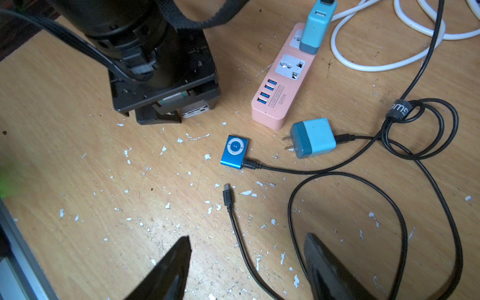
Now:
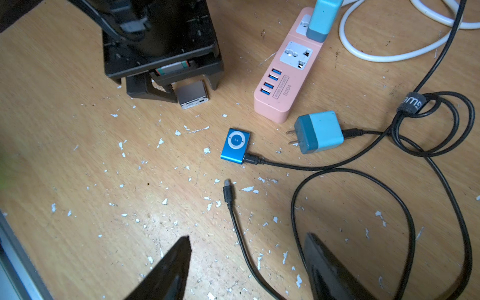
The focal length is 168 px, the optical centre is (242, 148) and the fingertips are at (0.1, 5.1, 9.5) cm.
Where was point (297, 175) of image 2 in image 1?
[293, 179]
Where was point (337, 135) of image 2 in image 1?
[329, 141]
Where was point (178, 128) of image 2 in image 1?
[180, 136]
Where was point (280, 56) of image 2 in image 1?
[276, 67]
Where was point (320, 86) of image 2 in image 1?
[314, 95]
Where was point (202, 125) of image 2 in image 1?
[203, 133]
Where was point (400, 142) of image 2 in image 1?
[390, 146]
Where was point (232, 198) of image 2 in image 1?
[231, 201]
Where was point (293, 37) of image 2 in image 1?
[287, 50]
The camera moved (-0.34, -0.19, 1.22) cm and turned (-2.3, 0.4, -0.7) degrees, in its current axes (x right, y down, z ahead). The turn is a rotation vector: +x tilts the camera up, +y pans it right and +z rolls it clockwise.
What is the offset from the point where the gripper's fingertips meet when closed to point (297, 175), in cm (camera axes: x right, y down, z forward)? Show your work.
In image 1: (293, 179)
Lens distortion: small
With the camera's turn undone = (293, 179) rotated by (2.3, -0.4, 0.7) degrees = (291, 173)
Disparity in x = 291 - 297 = -6 px, too small to triangulate
Depth by eye ~ 20.9 cm
Right of the camera ~ 6.7 cm
Down from the camera ~ 3.1 cm
Offset = (right, down, depth) - fingertips = (6.7, 3.1, 20.9) - (0.1, 5.1, 9.5) = (6.6, -2.0, 11.4) cm
Is that point where the fingertips would close? no
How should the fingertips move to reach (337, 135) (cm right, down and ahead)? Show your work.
In image 1: (329, 141)
Lens distortion: small
With the camera's turn undone = (329, 141) rotated by (2.3, -0.4, 0.7) degrees = (328, 135)
Disparity in x = 328 - 337 = -9 px, too small to triangulate
Depth by eye ~ 19.2 cm
Right of the camera = (x - centre x) * depth / focal length = (337 - 242) * 19.2 / 168 = 10.9 cm
Down from the camera = (y - centre y) * depth / focal length = (135 - 148) * 19.2 / 168 = -1.5 cm
Offset = (right, down, depth) - fingertips = (10.9, -1.5, 19.2) - (0.1, 5.1, 9.5) = (10.8, -6.6, 9.7) cm
Is that point where the fingertips would close? no
